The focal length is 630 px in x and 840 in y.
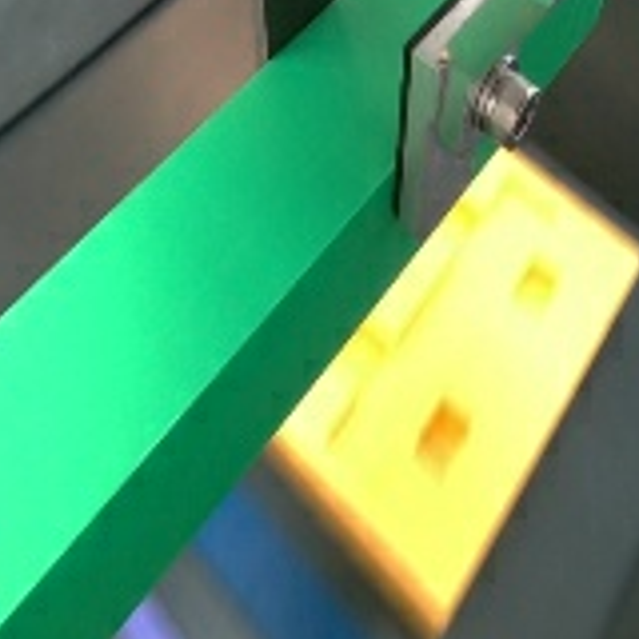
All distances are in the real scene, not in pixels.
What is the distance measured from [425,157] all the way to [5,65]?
1.697 ft

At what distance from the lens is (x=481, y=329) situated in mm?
402

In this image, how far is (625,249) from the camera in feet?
1.372

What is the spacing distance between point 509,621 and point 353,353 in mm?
154

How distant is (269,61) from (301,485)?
0.945ft

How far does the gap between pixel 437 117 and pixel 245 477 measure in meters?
0.325

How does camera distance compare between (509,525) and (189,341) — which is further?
(509,525)

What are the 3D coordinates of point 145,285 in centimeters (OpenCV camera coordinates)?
(-3.6, -0.5, 12.8)

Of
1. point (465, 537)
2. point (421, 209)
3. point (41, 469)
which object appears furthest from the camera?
point (465, 537)

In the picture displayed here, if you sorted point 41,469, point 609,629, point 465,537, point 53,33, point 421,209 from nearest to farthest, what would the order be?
point 41,469 < point 421,209 < point 465,537 < point 609,629 < point 53,33

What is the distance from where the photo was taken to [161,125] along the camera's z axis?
0.537 metres

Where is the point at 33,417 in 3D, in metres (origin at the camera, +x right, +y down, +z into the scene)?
(-0.053, 0.014, 0.117)

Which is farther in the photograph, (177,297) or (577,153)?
(577,153)

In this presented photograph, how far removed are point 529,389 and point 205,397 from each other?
303 mm

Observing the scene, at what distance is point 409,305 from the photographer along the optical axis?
0.403 m

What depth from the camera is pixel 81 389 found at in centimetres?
11.9

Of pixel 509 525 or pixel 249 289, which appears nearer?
pixel 249 289

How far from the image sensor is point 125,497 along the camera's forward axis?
0.375ft

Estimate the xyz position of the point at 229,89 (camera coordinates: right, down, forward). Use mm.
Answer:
(-81, -155, 552)

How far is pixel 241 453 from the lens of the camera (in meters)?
0.144

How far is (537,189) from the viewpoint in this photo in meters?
0.439

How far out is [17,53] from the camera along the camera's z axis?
0.533m

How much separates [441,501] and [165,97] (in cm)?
36.2
